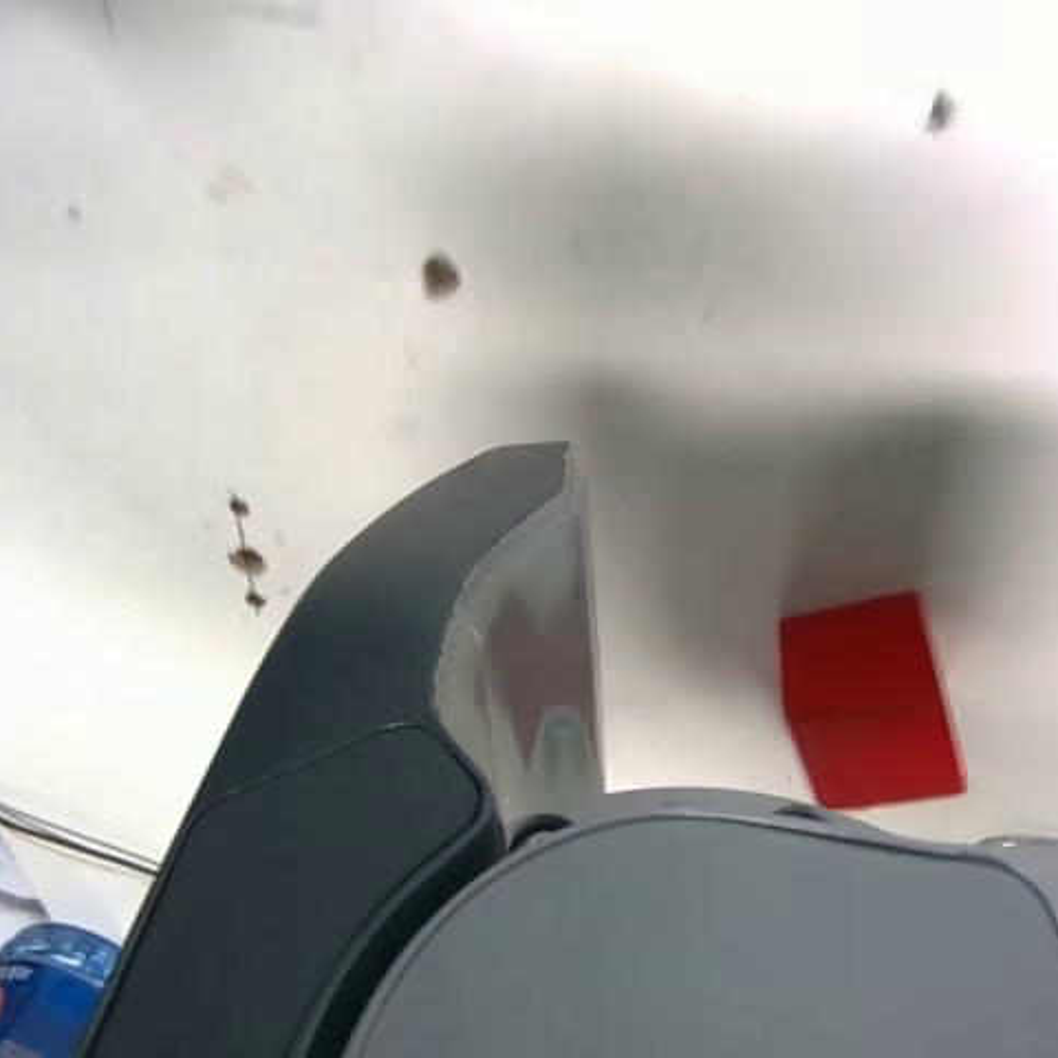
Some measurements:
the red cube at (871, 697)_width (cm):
3.8
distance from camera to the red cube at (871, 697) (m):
0.209
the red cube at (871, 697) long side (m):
0.054
